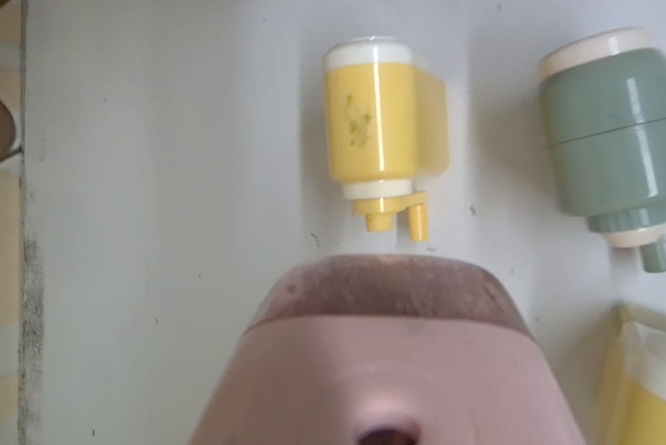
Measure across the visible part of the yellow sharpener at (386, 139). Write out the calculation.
True size ≈ 8.6 cm
Opposite edges: (382, 37), (390, 229)
Size in pixels = √((390 - 382)² + (229 - 37)²) = 192 px
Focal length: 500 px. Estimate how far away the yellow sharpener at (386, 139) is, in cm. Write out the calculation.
Depth = focal length × true size / size in pixels = 500 × 8.6 / 192 = 22.4 cm
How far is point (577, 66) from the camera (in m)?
0.193
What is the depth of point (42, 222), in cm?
42.7
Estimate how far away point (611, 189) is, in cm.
19.0
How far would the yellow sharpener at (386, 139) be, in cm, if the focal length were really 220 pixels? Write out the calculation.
Depth = focal length × true size / size in pixels = 220 × 8.6 / 192 = 9.9 cm
